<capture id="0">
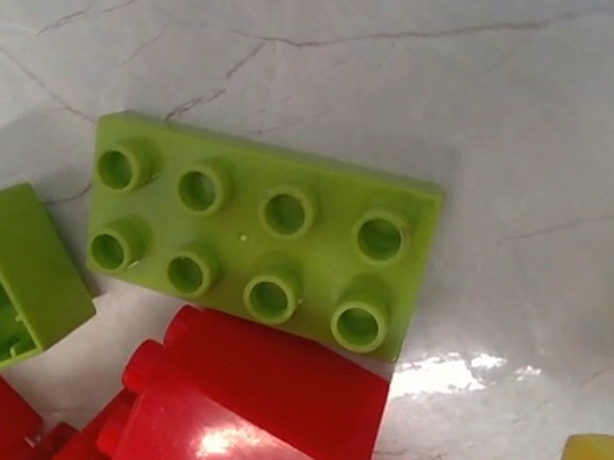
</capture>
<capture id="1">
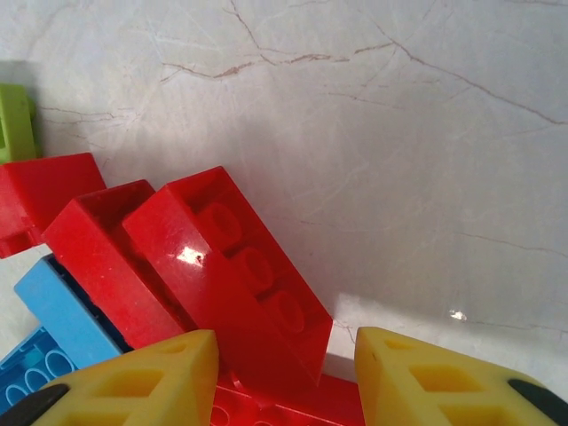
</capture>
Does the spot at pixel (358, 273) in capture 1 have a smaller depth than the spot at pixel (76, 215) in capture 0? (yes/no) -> yes
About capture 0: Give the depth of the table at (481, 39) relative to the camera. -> 4.1 inches
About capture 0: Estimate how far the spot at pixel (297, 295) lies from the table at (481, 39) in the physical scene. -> 2.0 inches
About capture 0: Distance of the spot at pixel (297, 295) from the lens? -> 4.3 inches
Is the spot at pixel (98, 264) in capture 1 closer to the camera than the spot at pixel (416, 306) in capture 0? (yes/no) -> yes
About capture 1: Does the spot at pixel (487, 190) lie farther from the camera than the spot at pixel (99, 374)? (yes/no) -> yes
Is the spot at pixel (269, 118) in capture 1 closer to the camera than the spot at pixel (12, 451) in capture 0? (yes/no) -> yes
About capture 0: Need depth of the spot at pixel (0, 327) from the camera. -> 4.9 inches
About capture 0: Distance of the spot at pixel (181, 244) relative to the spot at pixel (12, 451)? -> 2.7 inches
